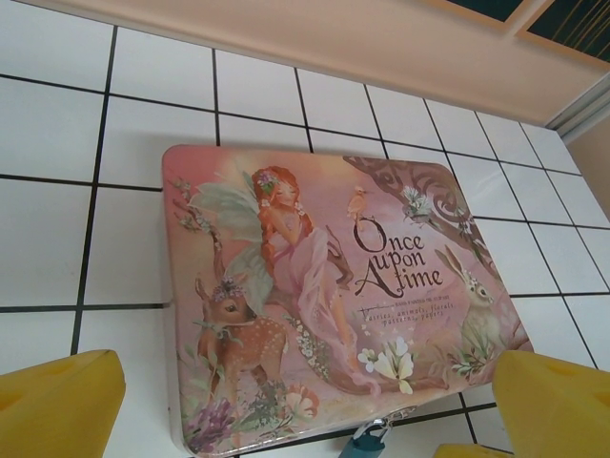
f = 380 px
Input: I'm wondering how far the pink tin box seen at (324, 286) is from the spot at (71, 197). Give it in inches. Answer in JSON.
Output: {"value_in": 8.1}
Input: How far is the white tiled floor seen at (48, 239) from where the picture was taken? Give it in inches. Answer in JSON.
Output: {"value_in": 10.4}
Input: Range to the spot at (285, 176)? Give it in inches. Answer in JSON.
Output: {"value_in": 10.3}
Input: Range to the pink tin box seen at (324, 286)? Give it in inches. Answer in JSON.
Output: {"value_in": 9.0}
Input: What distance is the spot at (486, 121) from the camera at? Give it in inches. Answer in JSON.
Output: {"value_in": 22.8}
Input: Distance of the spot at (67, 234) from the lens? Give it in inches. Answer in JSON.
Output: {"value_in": 10.6}
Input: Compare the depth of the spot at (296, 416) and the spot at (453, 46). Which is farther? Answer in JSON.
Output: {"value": "spot at (453, 46)"}
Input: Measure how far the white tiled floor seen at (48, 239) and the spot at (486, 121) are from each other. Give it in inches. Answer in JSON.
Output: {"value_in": 23.1}
